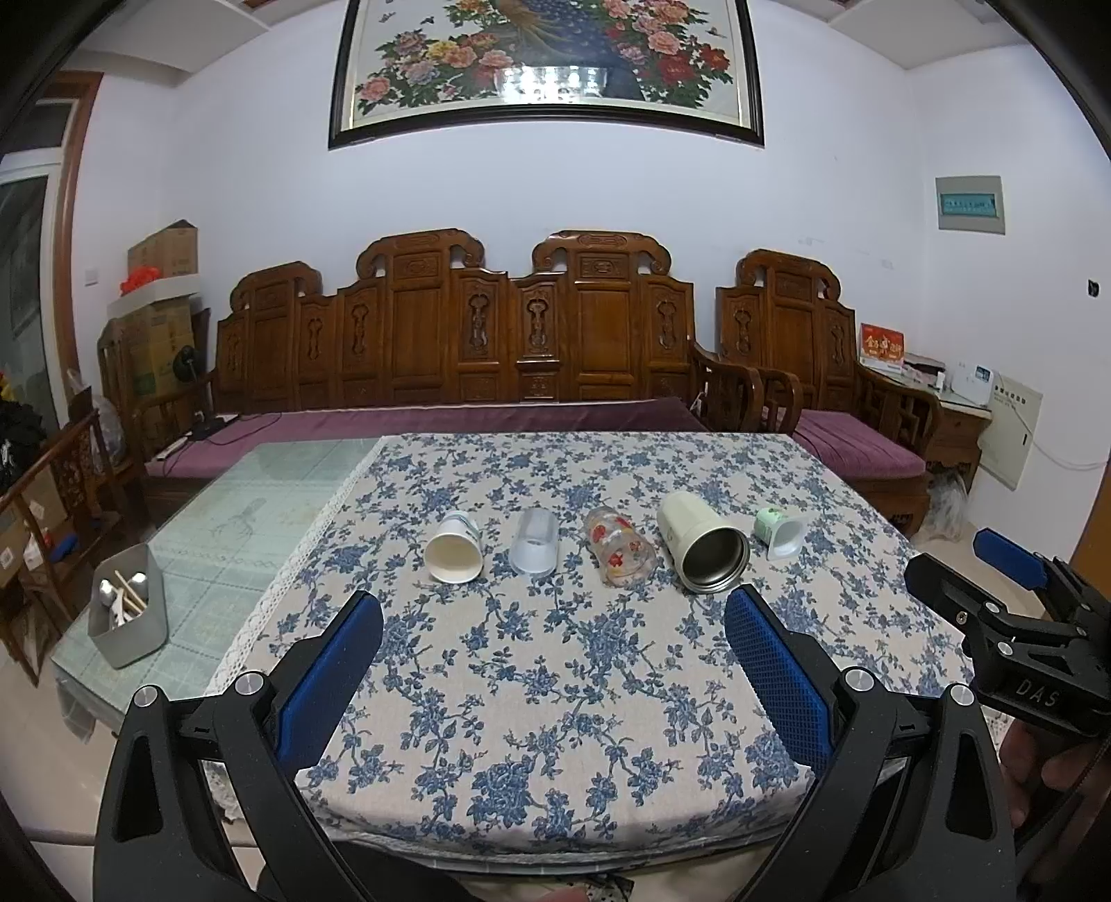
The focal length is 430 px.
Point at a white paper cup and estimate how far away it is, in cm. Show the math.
Pixel: (453, 552)
Edges: (425, 547), (481, 547)
Apparent span = 481 - 425 = 56 px
True span: about 6.7 cm
Depth = focal length * true span / apparent span = 430 * 6.7 / 56 = 51.4 cm
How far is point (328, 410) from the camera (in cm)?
154.5
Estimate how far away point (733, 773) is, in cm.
26.7
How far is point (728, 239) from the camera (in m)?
1.434
